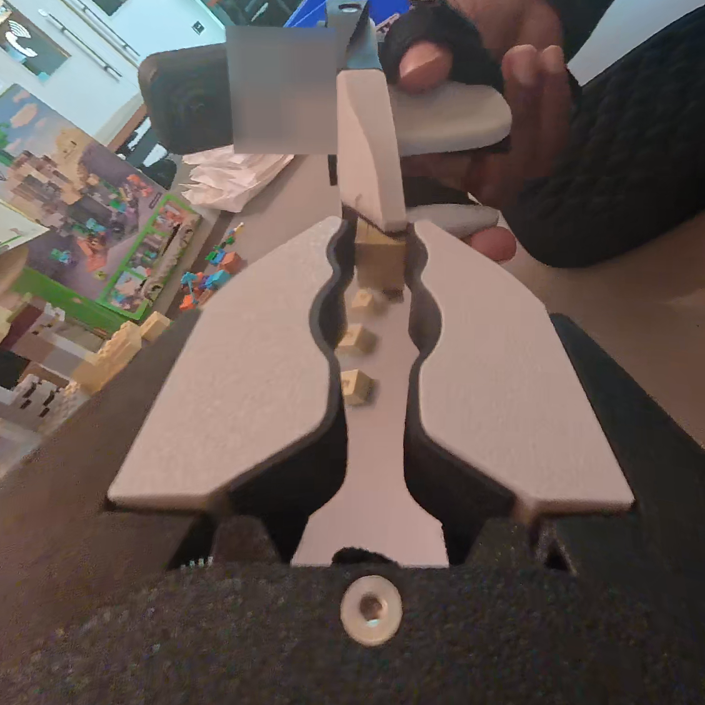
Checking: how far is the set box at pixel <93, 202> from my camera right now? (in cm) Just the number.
62.0
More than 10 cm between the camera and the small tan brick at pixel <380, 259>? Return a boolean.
True
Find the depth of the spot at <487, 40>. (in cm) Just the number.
19.3
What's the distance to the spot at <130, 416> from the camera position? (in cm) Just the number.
7.7
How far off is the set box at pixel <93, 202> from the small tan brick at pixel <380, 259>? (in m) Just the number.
0.613
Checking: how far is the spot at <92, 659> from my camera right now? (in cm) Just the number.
5.3
